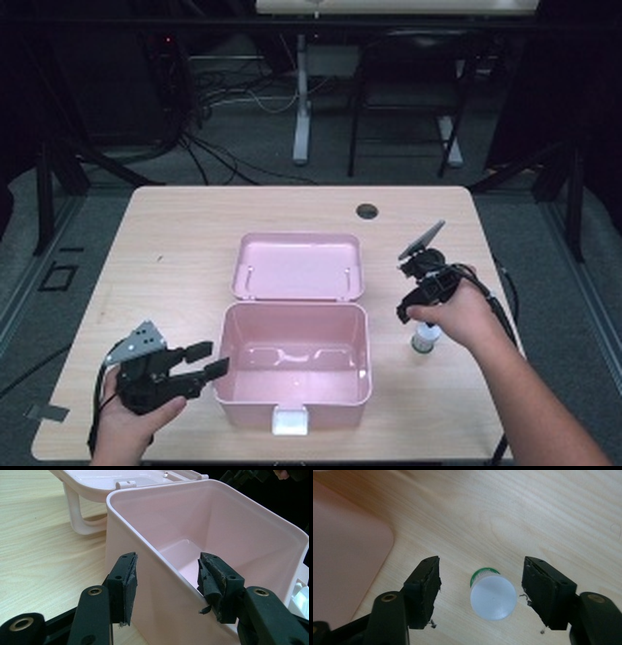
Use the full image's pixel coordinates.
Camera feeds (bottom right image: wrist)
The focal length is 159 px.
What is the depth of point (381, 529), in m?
0.19
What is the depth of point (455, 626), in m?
0.20
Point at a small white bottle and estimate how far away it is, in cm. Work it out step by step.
Pixel: (492, 597)
Edge pixels: (470, 594), (516, 594)
Apparent size = 516 - 470 = 46 px
Real size ~ 4.0 cm
Distance = focal length * real size / apparent size = 159 * 4.0 / 46 = 13.8 cm
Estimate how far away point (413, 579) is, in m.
0.07
